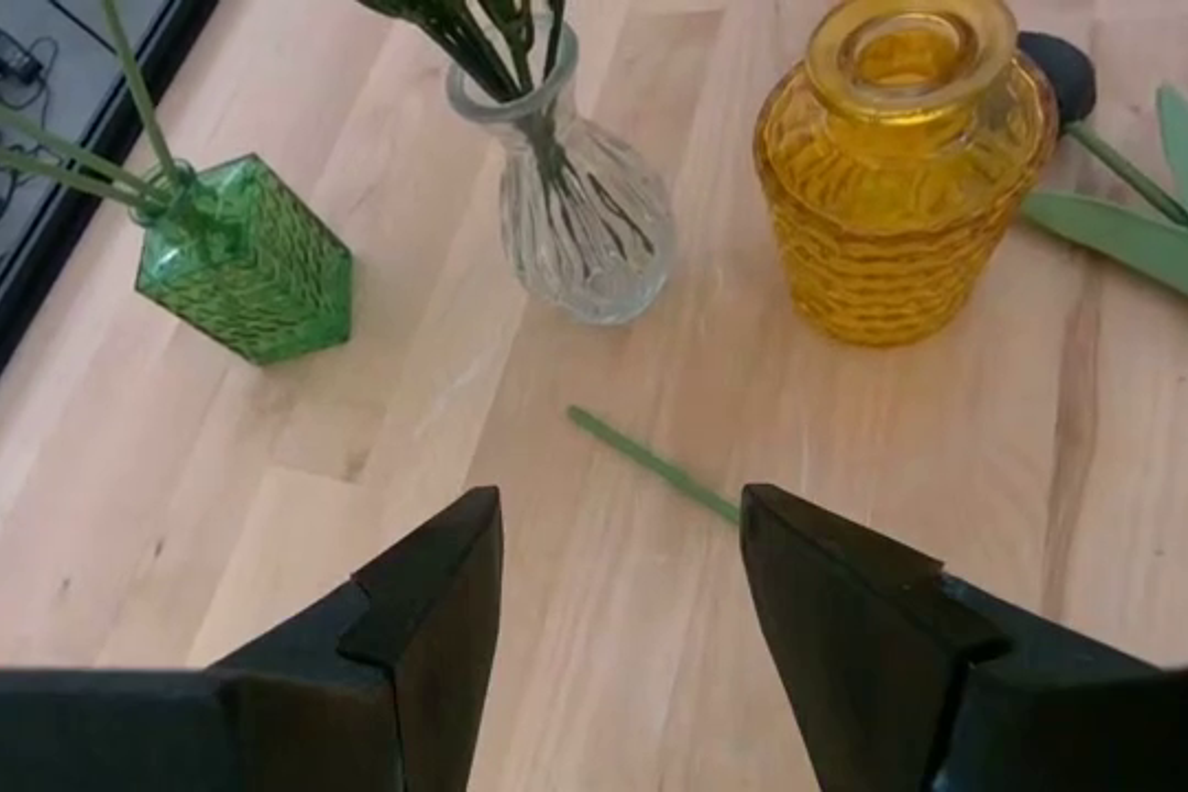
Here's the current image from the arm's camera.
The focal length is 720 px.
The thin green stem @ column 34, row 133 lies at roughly 23.6 cm from the camera.
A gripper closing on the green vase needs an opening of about 8.4 cm.
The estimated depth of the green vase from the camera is 26.6 cm.
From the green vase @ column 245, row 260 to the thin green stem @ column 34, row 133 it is 7.6 cm.
